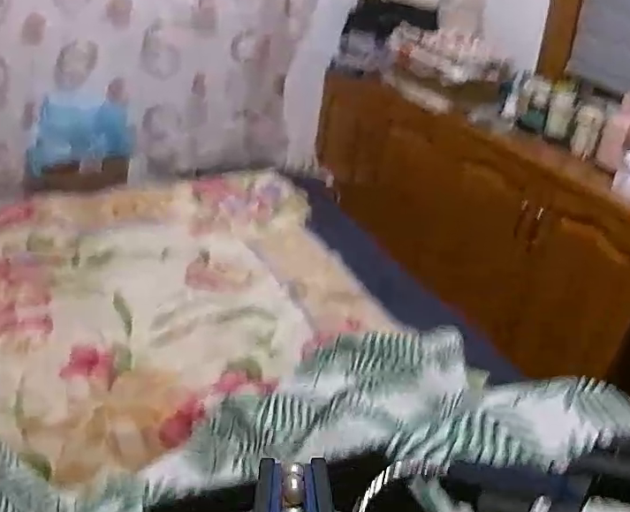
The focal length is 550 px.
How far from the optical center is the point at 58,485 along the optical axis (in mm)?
560

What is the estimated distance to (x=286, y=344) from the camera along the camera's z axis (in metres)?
0.88

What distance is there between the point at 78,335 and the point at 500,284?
1171mm

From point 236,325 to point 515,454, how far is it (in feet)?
2.05

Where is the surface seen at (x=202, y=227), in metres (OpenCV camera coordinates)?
(-0.256, -0.069, 1.233)

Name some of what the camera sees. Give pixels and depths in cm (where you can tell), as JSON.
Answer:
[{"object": "wooden cabinet", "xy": [542, 233], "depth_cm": 138.7}, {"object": "silver bead chain", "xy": [294, 498]}]

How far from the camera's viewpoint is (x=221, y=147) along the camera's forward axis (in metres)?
2.09

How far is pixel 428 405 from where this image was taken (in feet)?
2.23

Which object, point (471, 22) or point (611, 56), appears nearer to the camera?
point (611, 56)

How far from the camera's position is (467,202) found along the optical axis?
1.62 meters

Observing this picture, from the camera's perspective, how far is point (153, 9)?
1.75 metres

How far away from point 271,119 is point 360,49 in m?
0.46

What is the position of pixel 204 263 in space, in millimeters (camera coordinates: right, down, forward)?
(-223, 13, 1087)

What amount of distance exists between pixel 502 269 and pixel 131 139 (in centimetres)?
134.0

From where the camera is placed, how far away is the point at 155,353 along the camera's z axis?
0.82m

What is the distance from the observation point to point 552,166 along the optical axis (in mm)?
1371

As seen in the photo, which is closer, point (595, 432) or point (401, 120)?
point (595, 432)

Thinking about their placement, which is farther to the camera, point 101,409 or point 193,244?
point 193,244
